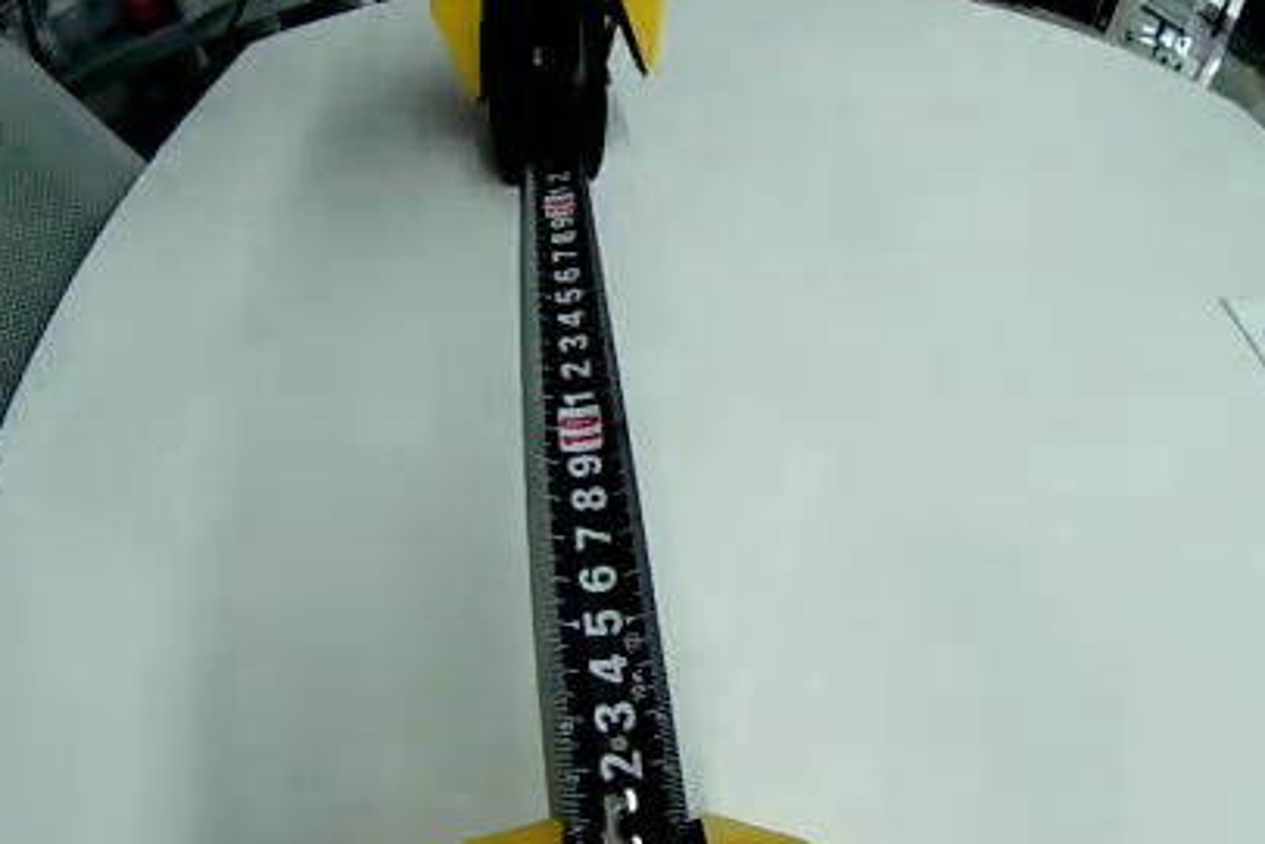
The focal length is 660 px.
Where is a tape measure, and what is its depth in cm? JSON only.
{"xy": [606, 696], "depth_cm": 12.9}
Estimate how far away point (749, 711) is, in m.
0.140
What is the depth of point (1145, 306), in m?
0.218
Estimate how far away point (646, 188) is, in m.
0.232
